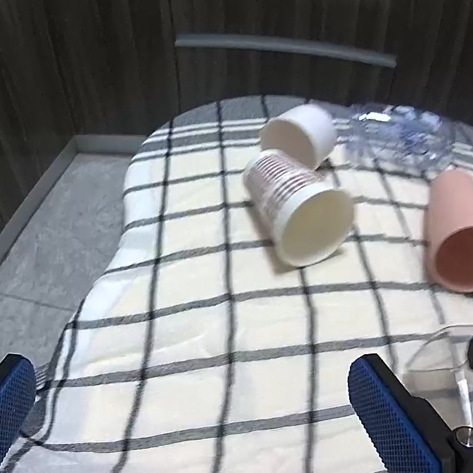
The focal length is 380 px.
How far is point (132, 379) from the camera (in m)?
0.245
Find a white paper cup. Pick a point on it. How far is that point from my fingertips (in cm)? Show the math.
Where the fingertips would meet: pixel (191, 347), depth ≈ 13.1 cm
White paper cup: pixel (308, 216), depth ≈ 27.3 cm
Ahead = object depth - fingertip depth = 27.3 - 13.1 = 14.2 cm
Right of the fingertips ≈ 8.6 cm
Down from the fingertips ≈ -5.9 cm
Straight-line distance = √(ahead² + right² + down²) = √(14.2² + 8.6² + (-5.9)²) = 17.6 cm
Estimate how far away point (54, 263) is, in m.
0.977
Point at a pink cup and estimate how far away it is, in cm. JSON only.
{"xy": [466, 244], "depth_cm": 26.2}
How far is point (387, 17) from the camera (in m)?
0.713
